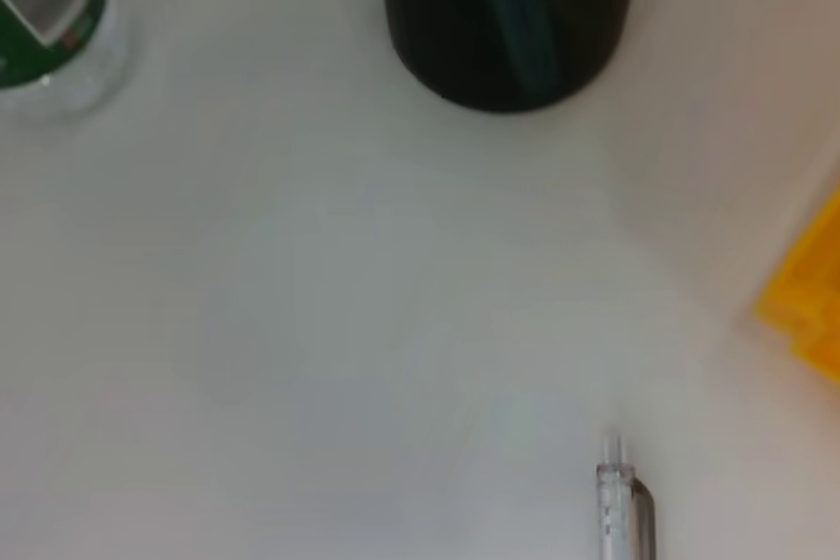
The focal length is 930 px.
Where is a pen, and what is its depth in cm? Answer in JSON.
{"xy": [629, 554], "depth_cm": 25.9}
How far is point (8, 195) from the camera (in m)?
0.30
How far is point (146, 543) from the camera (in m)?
0.26
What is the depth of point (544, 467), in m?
0.27
